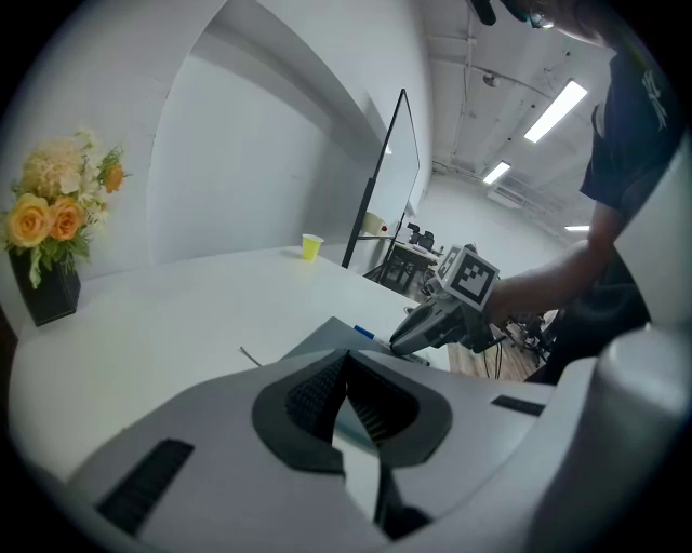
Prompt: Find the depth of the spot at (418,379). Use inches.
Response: Somewhere near 2.5 in.

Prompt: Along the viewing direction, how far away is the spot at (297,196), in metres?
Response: The depth is 0.758 m.

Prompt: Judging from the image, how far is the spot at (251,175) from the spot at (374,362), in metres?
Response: 0.695 m

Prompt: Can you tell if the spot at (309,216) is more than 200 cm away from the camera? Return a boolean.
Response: false

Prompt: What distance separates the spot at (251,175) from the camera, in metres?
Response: It's roughly 0.506 m from the lens.

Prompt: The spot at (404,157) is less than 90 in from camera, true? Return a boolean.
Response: true

